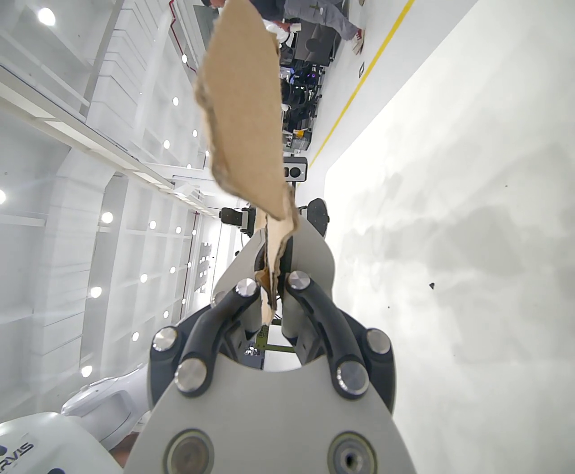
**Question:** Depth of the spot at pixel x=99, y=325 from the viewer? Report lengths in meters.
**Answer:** 3.865

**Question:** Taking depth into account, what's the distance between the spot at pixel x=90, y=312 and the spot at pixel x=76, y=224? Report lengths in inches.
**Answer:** 68.2

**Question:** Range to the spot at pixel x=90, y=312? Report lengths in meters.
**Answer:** 3.910

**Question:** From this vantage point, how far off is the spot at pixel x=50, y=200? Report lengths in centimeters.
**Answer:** 328.1

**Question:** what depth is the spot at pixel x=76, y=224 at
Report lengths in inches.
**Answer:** 146.7

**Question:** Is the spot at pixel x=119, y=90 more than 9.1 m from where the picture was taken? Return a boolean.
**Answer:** false

